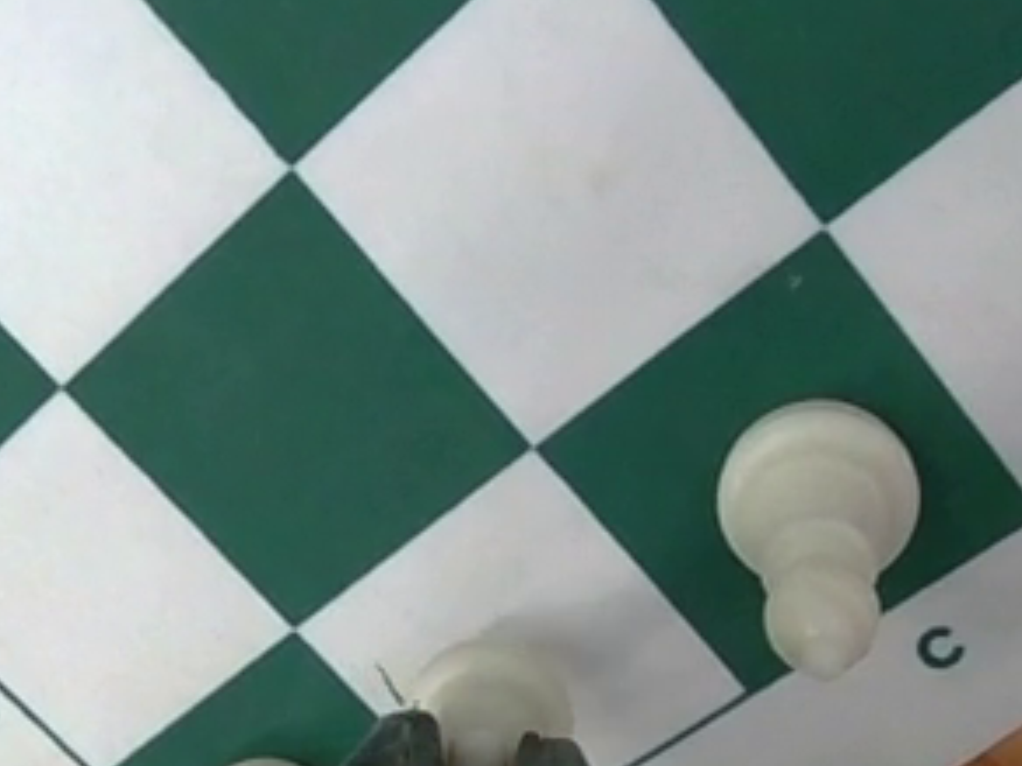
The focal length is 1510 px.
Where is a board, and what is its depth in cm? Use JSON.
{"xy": [155, 187], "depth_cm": 15.1}
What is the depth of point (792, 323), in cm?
14.7
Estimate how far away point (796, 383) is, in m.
0.150
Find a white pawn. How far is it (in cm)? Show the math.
Pixel: (817, 480)
Edges: (769, 635), (850, 408)
Size in the image = √((850 - 769)² + (635 - 408)²) = 241 px
Real size ≈ 2.4 cm
Distance = focal length × real size / size in the image = 1510 × 2.4 / 241 = 15.0 cm
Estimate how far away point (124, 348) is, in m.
0.160
